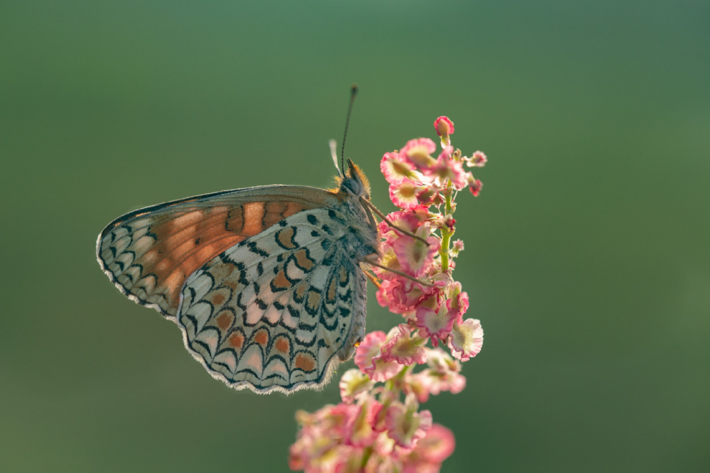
I'd like the distance from the camera to the pink and white flower cluster. Report lengths in m. Reply in plain English.
Answer: The scene depth at the pink and white flower cluster is 0.062 meters.
Calculate the distance from point 170,305 to the pink and white flower cluster at pixel 405,346. Report lengths in m. Reply in plain English.
Answer: Between point 170,305 and the pink and white flower cluster at pixel 405,346, the distance is 0.033 meters.
Tell me the distance from the viewpoint to the small pink floret at pixel 402,347. Report lengths in m. Reply in plain English.
Answer: From the viewpoint of this photo, the small pink floret at pixel 402,347 is 0.062 meters away.
i need the depth for point 274,249
Report lengths in m. Reply in plain English.
Answer: In this image, the depth of point 274,249 is roughly 0.082 meters.
Tell me the distance from the viewpoint to point 170,305. Report lengths in m. Reply in plain English.
Answer: Point 170,305 sits 0.080 meters from the camera.
